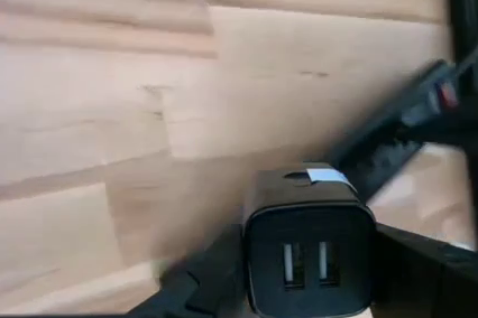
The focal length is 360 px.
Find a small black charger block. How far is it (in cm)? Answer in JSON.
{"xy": [309, 223], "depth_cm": 8.9}
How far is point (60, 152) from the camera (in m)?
0.162
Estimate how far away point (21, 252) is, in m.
0.153
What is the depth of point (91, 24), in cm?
17.2
